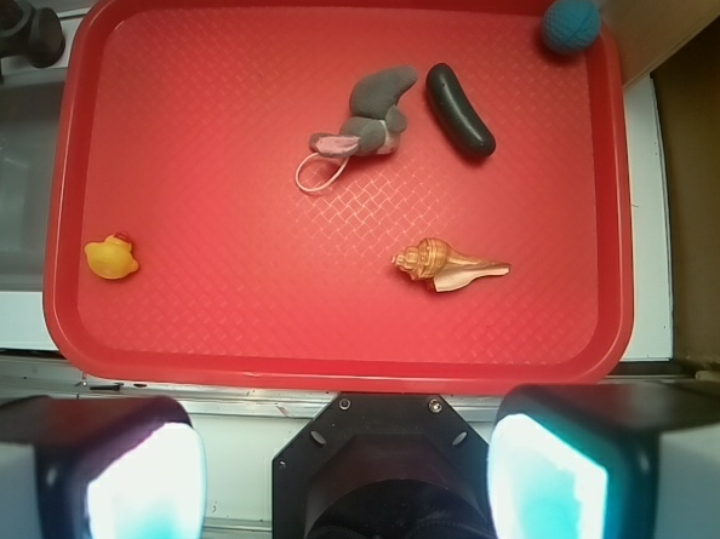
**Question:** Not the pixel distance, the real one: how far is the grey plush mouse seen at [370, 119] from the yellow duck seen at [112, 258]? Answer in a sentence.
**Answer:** The 3D distance between the grey plush mouse seen at [370, 119] and the yellow duck seen at [112, 258] comes to 8.3 inches.

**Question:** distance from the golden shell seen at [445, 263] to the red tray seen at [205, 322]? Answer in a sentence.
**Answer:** The real-world distance between the golden shell seen at [445, 263] and the red tray seen at [205, 322] is approximately 7.1 inches.

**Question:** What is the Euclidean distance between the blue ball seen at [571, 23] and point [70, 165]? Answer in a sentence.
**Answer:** The straight-line distance between the blue ball seen at [571, 23] and point [70, 165] is 15.5 inches.

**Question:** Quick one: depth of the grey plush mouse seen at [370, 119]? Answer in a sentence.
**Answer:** The grey plush mouse seen at [370, 119] lies at roughly 11.1 inches from the camera.

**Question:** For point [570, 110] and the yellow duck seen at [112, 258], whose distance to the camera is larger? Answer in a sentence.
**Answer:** Between the yellow duck seen at [112, 258] and point [570, 110], the one that lies farther from the camera is point [570, 110].

